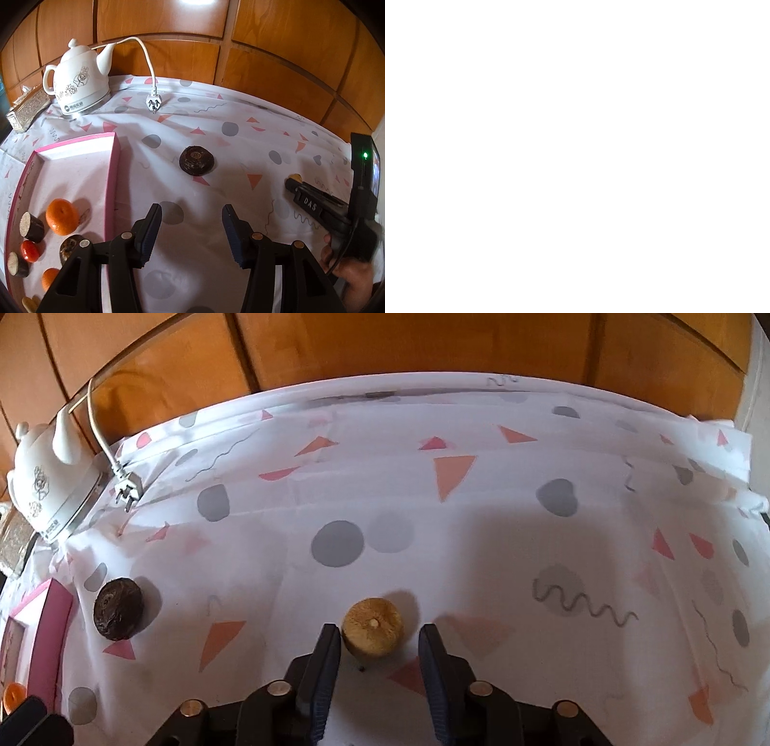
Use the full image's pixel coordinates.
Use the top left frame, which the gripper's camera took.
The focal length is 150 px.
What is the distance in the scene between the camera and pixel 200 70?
1.060 ft

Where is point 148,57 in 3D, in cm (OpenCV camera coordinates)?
(-8.2, -21.1, 21.6)

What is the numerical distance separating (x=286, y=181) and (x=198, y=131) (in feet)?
0.551

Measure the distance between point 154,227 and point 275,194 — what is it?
0.596ft

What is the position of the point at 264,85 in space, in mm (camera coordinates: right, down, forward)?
(200, -223, 319)

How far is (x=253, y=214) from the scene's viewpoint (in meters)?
0.169

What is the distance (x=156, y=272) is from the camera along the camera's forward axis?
113 mm

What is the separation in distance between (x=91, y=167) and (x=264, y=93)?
434 mm

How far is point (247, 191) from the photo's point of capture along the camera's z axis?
190 mm

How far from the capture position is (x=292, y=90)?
11.93 inches

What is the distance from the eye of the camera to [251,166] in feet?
0.720

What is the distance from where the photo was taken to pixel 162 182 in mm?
176

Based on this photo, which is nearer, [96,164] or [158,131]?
[96,164]

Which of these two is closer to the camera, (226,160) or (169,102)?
(226,160)

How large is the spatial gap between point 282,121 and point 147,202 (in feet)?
1.218

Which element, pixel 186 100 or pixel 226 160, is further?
pixel 186 100

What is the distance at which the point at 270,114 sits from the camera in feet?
1.078
